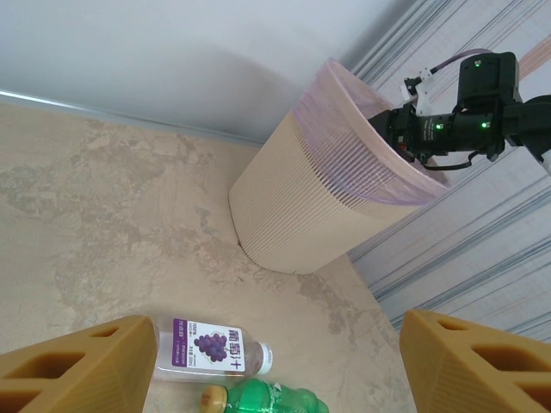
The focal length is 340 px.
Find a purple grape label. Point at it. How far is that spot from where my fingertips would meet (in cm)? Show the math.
Where the fingertips would meet: pixel (274, 326), depth ≈ 9.4 cm
Purple grape label: pixel (181, 324), depth ≈ 37.7 cm
Ahead = object depth - fingertip depth = 37.7 - 9.4 = 28.3 cm
Right of the fingertips ≈ -10.3 cm
Down from the fingertips ≈ 10.1 cm
Straight-line distance = sqrt(ahead^2 + right^2 + down^2) = sqrt(28.3^2 + (-10.3)^2 + 10.1^2) = 31.8 cm
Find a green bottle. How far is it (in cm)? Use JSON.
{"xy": [255, 396], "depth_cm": 36.6}
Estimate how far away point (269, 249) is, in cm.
55.7
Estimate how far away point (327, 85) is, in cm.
46.6
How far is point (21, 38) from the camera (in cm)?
50.1
